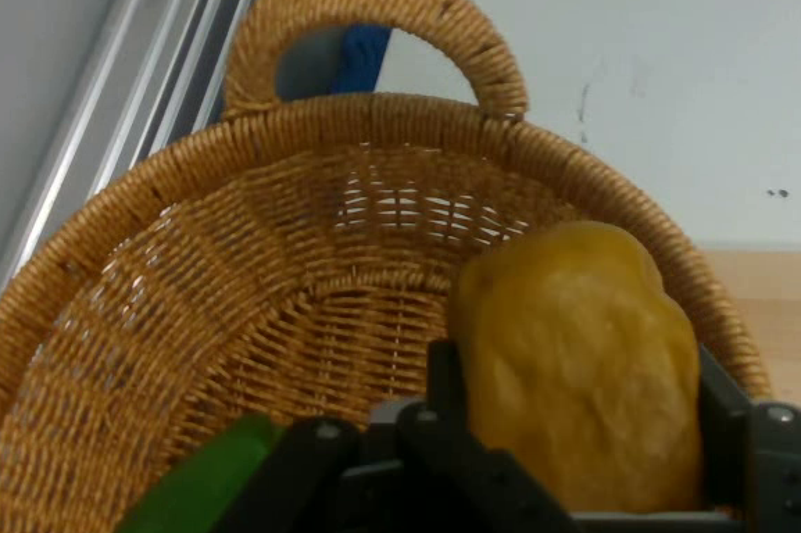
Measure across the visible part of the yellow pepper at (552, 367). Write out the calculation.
Real size ≈ 4.2 cm
Edges: (462, 369), (698, 365)
Apparent size = √((698 - 462)² + (369 - 365)²) = 236 px
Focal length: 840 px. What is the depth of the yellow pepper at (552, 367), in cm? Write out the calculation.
Depth = focal length · real size / apparent size = 840 · 4.2 / 236 = 14.9 cm
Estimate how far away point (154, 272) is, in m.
0.33
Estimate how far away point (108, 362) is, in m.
0.33
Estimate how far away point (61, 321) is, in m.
0.31
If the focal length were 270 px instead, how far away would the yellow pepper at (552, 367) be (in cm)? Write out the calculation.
Depth = focal length · real size / apparent size = 270 · 4.2 / 236 = 4.8 cm
